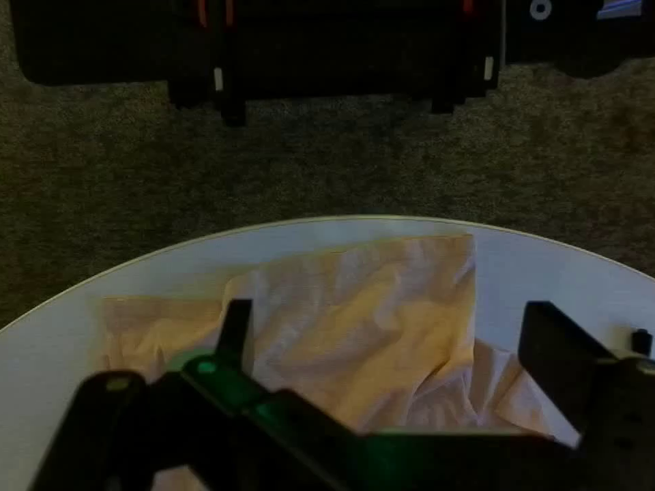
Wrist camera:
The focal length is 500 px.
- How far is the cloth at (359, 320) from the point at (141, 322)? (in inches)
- 8.9 inches
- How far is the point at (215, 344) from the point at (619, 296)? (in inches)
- 16.2 inches
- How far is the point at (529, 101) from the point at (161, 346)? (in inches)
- 42.4 inches
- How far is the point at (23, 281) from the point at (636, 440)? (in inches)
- 55.4 inches
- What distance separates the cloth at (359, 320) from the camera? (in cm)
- 51.6 centimetres
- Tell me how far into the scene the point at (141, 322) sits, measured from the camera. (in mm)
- 507 millimetres
